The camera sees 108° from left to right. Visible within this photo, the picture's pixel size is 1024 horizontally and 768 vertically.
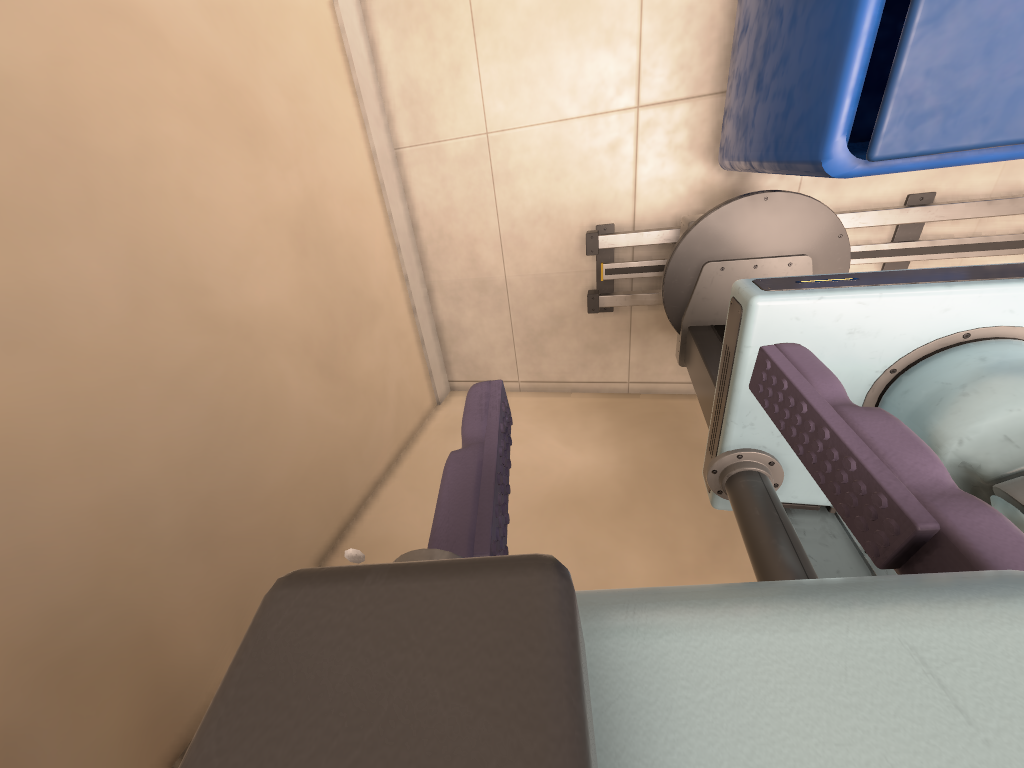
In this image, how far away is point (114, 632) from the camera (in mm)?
574

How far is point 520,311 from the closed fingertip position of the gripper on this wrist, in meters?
1.361

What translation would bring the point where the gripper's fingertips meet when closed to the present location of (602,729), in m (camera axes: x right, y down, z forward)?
(0.011, 0.033, -0.078)

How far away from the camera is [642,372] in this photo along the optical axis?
1.459 m

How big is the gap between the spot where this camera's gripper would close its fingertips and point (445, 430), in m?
1.362

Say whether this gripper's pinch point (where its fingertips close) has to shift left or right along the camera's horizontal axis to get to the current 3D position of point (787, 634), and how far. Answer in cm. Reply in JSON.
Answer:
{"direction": "right", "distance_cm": 3.3}

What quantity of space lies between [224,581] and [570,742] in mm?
983

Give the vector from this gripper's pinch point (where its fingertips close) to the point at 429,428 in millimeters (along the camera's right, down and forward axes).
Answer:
(-324, 171, 1352)

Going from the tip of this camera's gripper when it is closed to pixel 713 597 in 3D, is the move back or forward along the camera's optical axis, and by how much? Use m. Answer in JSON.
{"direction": "back", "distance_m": 0.070}

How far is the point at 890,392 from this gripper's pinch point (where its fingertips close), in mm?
484

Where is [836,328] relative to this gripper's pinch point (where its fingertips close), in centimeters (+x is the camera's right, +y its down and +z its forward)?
(33.6, -6.2, 26.6)

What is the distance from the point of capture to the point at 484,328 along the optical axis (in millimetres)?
1521

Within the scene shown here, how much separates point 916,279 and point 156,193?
1.047 metres

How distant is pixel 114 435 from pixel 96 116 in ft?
1.551

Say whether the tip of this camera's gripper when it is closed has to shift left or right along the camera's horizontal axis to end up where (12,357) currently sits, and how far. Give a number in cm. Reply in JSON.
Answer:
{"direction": "left", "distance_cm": 63.3}

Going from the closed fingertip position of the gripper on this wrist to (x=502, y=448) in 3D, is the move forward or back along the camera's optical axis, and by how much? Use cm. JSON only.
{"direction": "back", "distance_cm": 2.3}

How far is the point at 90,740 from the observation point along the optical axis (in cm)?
54.8

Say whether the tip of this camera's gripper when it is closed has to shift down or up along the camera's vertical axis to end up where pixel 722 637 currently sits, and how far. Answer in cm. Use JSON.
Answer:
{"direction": "down", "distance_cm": 2.6}

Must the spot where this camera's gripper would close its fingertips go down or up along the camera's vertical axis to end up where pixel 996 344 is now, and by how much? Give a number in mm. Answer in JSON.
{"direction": "up", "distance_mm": 41}

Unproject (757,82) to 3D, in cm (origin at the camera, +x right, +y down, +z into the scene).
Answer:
(51.5, -63.2, 78.2)
